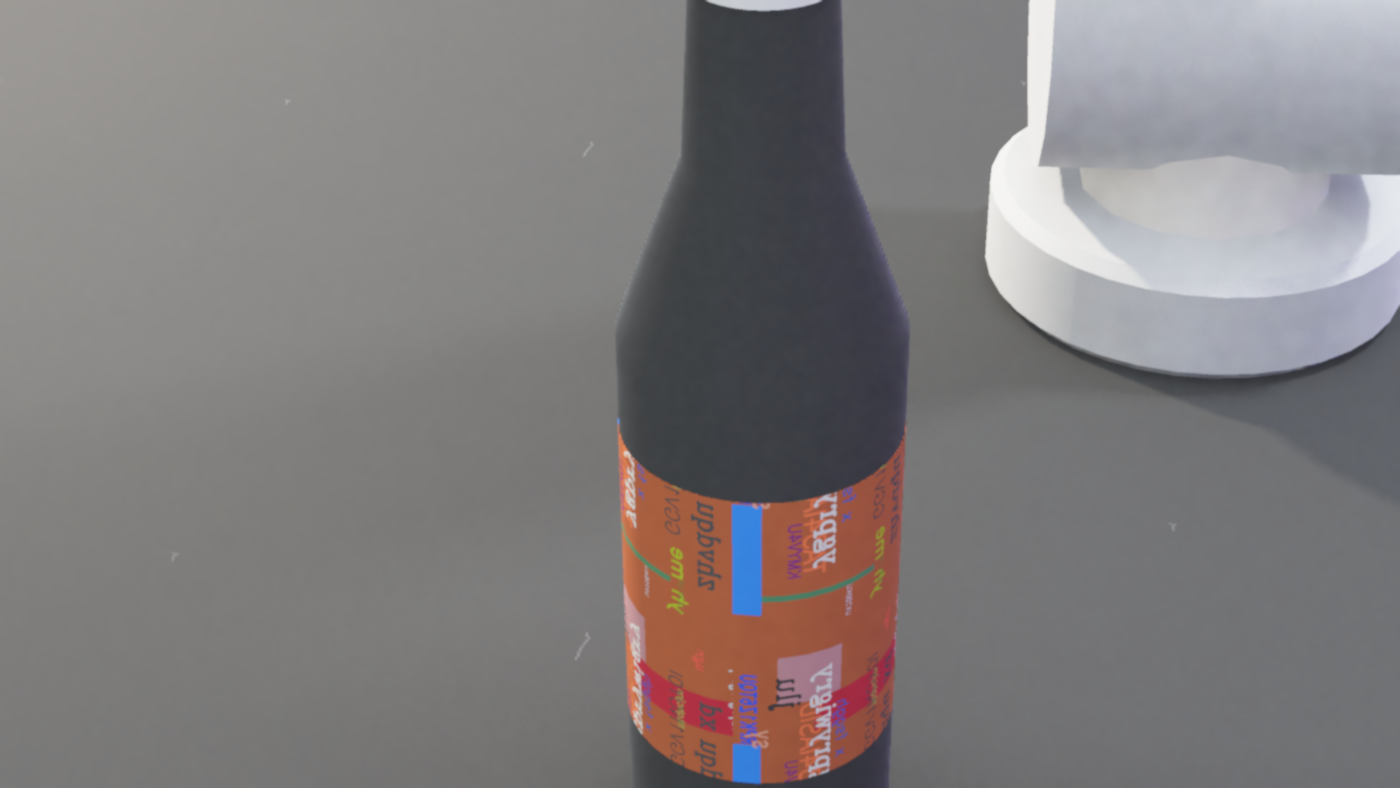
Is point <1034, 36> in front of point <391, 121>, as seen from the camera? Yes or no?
yes
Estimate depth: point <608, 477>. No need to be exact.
~67 cm
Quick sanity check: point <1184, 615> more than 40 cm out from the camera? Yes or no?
yes
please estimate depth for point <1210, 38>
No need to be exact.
~66 cm
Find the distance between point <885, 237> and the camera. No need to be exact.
~78 cm
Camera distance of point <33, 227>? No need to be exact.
~79 cm
